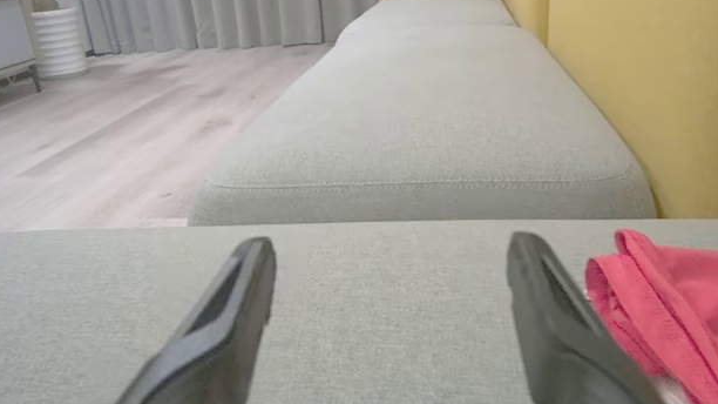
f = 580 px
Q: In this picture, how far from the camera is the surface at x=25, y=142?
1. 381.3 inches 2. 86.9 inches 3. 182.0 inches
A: 2
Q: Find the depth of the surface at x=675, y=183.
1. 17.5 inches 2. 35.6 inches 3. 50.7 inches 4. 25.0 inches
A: 4
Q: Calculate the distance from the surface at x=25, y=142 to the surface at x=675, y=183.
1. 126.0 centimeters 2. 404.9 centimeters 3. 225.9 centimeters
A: 3
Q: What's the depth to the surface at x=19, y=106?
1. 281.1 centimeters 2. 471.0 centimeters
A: 1
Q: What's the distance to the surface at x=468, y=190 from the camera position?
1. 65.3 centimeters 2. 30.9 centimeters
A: 1
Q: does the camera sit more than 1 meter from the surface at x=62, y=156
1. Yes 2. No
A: 1
